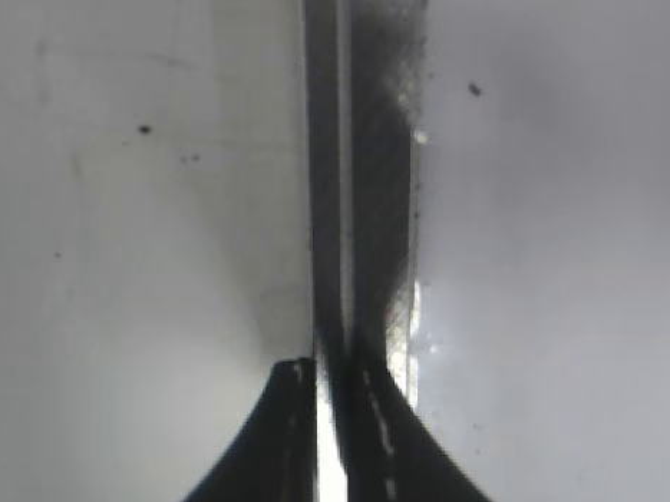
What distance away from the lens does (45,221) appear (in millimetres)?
111

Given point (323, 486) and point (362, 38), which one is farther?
point (323, 486)

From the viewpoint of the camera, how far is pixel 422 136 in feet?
0.35

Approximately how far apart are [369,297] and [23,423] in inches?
2.57

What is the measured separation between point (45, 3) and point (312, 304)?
61 millimetres

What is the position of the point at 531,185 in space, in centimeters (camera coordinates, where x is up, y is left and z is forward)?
(1.0, -3.0, 11.1)

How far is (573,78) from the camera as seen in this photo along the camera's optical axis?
10.4cm

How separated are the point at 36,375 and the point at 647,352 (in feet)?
0.34

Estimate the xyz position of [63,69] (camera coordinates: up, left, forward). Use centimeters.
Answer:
(2.6, 3.9, 10.1)

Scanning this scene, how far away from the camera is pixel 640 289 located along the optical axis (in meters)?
0.12

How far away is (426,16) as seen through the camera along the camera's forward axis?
99mm

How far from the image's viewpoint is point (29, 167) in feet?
0.35

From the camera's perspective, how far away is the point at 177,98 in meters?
0.10

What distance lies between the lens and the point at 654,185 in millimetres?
112

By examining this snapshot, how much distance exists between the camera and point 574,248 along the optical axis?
116 mm

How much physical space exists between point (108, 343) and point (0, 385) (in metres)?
0.02

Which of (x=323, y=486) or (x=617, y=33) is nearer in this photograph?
(x=617, y=33)

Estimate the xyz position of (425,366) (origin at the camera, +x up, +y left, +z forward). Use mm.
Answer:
(-20, -16, 124)

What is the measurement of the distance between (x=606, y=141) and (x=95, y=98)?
0.08 metres

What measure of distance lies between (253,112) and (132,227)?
0.03 metres
